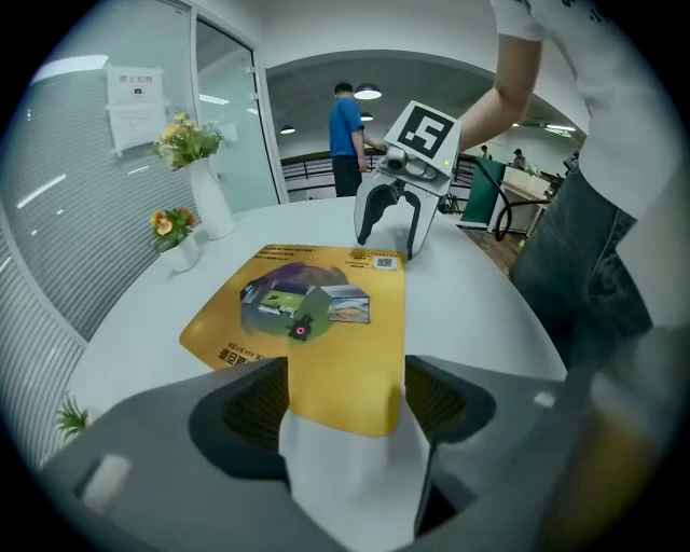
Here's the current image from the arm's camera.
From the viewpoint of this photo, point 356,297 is 20.0 cm away.
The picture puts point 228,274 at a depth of 26.4 cm.
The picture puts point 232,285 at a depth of 23.7 cm.
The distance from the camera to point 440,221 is 35.8 cm.
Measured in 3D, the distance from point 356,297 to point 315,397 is 11.9 cm.
